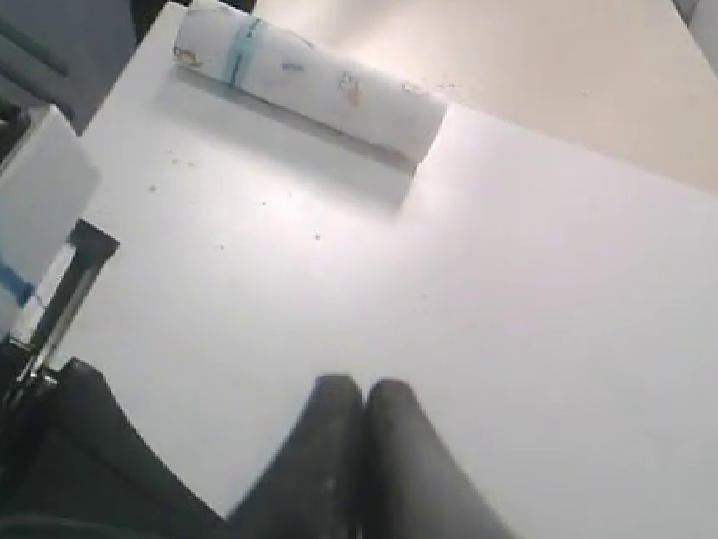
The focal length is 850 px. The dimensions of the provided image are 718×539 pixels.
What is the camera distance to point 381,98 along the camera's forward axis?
590mm

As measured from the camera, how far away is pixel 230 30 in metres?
0.576

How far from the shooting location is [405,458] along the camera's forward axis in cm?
9.5

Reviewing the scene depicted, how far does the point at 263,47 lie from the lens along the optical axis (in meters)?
0.579
